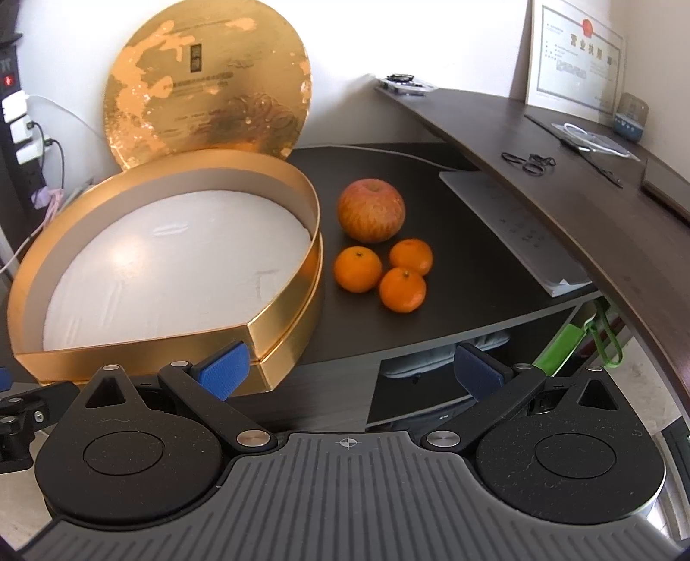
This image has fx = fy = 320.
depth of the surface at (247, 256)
~33.7 centimetres.
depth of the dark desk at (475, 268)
~36.7 centimetres.
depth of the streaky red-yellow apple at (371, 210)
~34.4 centimetres.
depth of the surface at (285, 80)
~41.9 centimetres.
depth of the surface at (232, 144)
~45.0 centimetres.
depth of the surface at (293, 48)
~39.6 centimetres.
